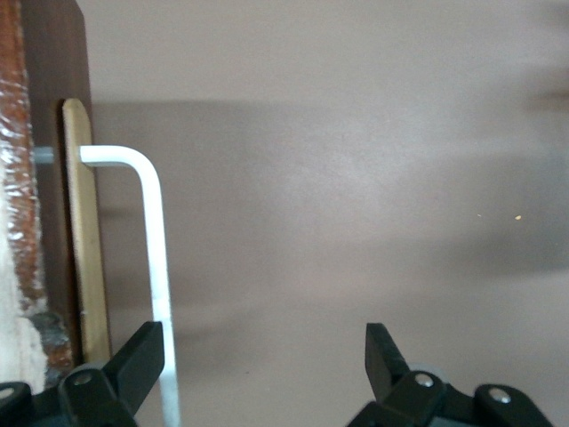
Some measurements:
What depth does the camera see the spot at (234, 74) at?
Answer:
The depth is 30.6 centimeters.
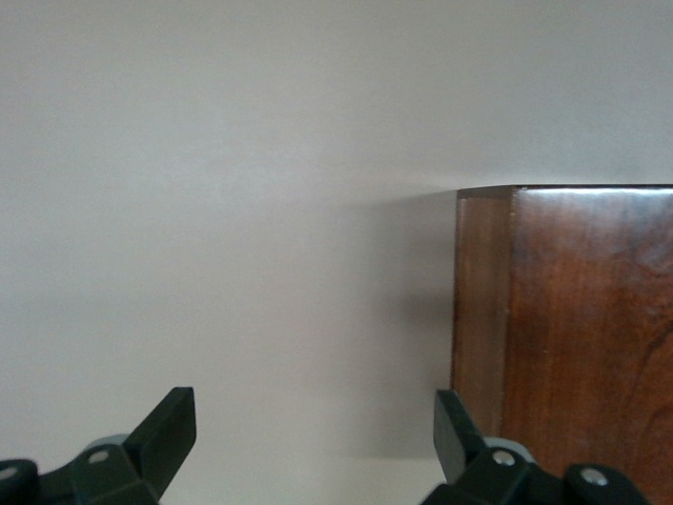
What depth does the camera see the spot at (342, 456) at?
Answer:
The depth is 62.9 centimeters.
